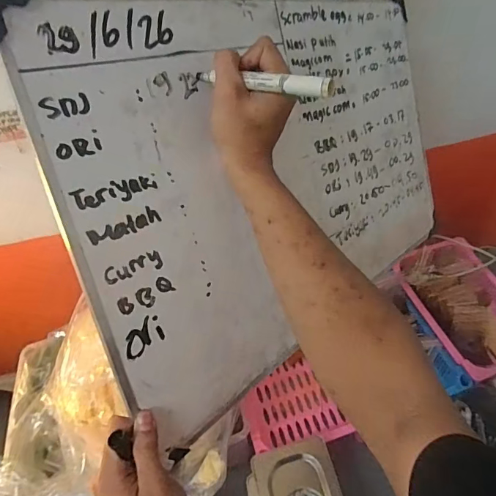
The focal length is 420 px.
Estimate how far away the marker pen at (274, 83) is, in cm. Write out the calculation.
Edges: (198, 78), (334, 88)
Real span across the view ~ 11.5 cm
Span in pixels = sqrt((334 - 198)**2 + (88 - 78)**2) = 136 px
Distance from the camera = focal length * real span / span in pixels = 420 * 11.5 / 136 = 35.5 cm
